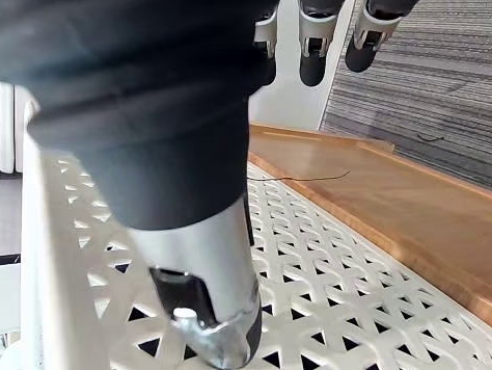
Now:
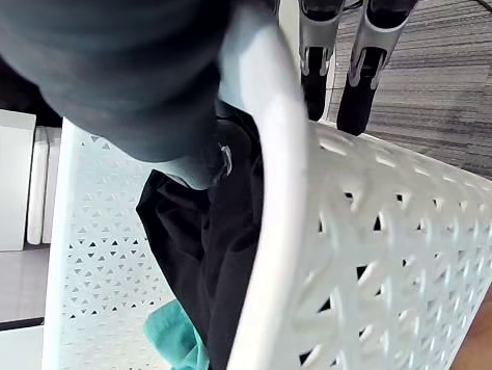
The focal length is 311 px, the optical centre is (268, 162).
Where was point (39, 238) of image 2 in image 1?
[12, 166]
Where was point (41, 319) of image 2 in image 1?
[16, 257]
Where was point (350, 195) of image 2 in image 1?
moved
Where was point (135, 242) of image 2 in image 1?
hidden
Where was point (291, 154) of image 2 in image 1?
moved
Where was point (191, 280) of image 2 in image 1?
hidden
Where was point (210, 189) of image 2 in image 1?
on the gripper
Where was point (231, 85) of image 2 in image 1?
moved
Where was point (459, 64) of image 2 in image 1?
out of view
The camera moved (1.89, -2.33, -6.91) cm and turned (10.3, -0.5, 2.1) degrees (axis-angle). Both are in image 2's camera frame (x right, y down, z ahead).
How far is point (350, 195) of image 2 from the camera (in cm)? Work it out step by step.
Same point in image 1: it moved, so can't triangulate
Depth ≈ 8.0 cm
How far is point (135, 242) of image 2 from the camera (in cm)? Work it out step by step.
Same point in image 1: hidden, so can't triangulate
Depth ≈ 23.9 cm
